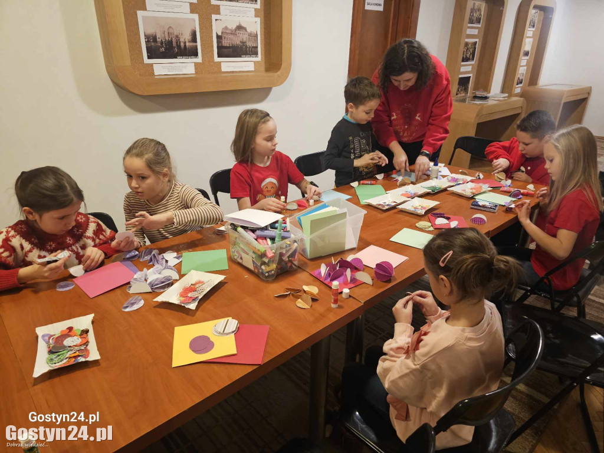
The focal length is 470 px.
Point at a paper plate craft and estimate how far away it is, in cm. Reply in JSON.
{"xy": [190, 288], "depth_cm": 132.7}
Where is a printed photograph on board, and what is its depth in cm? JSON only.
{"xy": [169, 36], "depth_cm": 233.2}
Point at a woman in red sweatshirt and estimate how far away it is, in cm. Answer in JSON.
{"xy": [412, 105], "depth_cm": 235.3}
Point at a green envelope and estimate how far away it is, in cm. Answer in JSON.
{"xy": [204, 261], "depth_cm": 148.5}
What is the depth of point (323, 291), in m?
1.347
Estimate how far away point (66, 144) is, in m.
2.197
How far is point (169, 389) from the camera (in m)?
1.040
